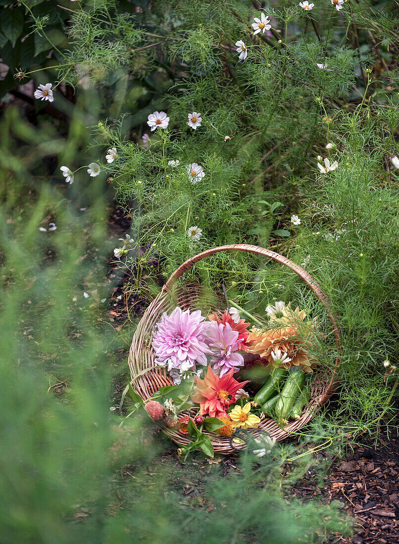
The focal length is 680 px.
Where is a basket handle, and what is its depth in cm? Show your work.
Location: (272, 256)
Edges: (191, 256), (328, 299)
Span in the image = sqrt((328 - 191)**2 + (299 - 256)**2) = 144 px
Physical span ~ 27.1 cm
Distance = focal length * physical span / span in the image = 680 * 27.1 / 144 = 128.0 cm
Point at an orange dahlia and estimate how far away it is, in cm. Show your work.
Location: (284, 340)
Edges: (247, 340), (309, 339)
Span in the image = sqrt((309 - 247)**2 + (340 - 339)**2) = 62 px
Physical span ~ 12.0 cm
Distance = focal length * physical span / span in the image = 680 * 12.0 / 62 = 131.6 cm
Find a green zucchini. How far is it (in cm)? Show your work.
Location: (289, 395)
Edges: (278, 421), (299, 370)
Span in the image = sqrt((299 - 278)**2 + (421 - 370)**2) = 55 px
Physical span ~ 10.5 cm
Distance = focal length * physical span / span in the image = 680 * 10.5 / 55 = 129.8 cm
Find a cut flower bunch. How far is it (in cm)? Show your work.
Location: (222, 366)
Edges: (134, 398), (310, 346)
Span in the image = sqrt((310 - 134)**2 + (398 - 346)**2) = 184 px
Physical span ~ 36.2 cm
Distance = focal length * physical span / span in the image = 680 * 36.2 / 184 = 133.8 cm
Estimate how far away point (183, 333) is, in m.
1.35
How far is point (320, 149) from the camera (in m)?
1.75
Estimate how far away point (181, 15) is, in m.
1.75
